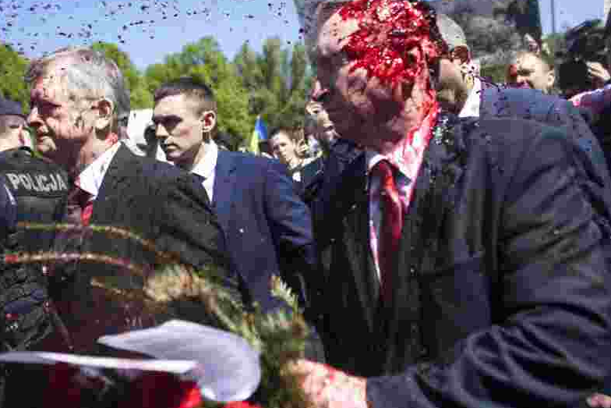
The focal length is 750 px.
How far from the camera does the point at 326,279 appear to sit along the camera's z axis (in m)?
2.19

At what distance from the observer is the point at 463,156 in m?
1.92

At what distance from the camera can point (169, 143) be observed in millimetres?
5537

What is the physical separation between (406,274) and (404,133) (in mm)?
410

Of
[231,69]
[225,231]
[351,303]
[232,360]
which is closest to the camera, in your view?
[232,360]

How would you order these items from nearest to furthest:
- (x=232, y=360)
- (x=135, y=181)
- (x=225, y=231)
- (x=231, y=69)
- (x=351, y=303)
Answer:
1. (x=232, y=360)
2. (x=351, y=303)
3. (x=135, y=181)
4. (x=231, y=69)
5. (x=225, y=231)

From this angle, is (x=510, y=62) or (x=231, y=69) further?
(x=510, y=62)

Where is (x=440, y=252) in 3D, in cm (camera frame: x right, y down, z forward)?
(33, 12, 185)

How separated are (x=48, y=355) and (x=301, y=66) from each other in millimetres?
1577

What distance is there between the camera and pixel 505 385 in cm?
157

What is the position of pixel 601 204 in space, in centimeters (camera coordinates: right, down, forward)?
(102, 0, 263)

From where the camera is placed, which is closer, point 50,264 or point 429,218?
point 429,218

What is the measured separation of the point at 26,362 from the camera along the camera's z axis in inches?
63.4

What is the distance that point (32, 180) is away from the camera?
423 cm

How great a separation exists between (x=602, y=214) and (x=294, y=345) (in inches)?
66.2

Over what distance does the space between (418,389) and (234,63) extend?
1.83 m

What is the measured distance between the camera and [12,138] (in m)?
5.07

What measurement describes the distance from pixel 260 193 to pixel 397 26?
2.99 m

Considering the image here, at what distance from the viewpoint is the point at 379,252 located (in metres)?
2.03

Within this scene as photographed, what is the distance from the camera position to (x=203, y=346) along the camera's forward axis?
145 cm

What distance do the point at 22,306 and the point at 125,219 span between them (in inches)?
65.4

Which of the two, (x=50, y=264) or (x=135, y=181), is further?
(x=135, y=181)

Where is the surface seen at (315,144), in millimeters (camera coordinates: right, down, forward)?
(135, -828, 10476)
